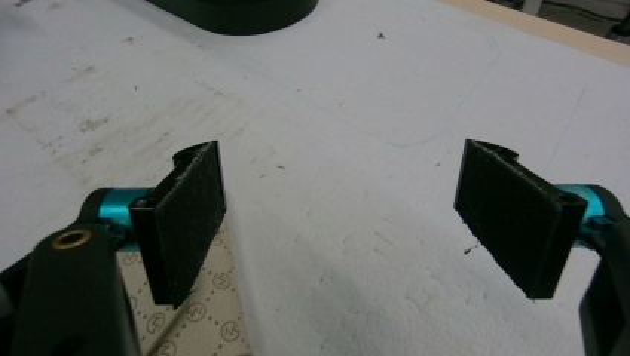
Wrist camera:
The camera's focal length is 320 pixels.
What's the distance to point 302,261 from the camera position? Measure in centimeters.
18.3 centimeters
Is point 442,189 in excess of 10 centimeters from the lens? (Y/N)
Y
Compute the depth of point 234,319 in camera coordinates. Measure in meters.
0.149 meters
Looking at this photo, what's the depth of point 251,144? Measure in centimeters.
23.2 centimeters
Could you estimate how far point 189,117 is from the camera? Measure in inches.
9.8 inches
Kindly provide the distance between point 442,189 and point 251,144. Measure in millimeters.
134 millimeters
